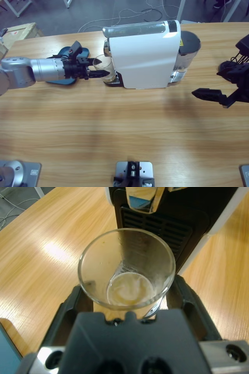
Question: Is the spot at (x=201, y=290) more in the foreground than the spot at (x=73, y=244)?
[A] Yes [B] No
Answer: A

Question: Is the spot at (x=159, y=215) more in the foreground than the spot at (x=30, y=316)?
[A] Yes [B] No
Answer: A

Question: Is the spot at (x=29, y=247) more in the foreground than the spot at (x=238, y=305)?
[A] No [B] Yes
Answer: A

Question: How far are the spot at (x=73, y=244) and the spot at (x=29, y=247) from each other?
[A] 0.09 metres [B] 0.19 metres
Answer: A

